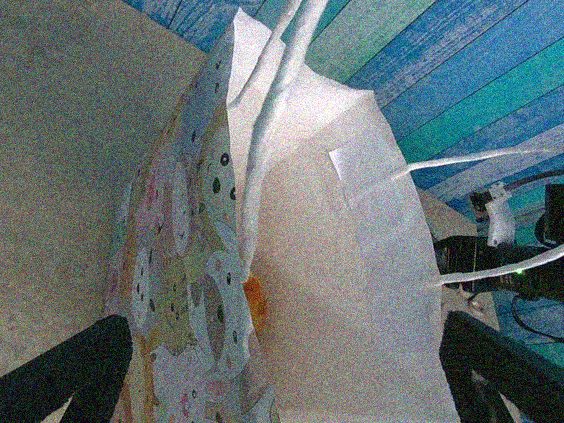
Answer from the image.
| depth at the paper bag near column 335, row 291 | 25.8 cm |
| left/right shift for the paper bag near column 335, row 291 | 3.7 cm to the right |
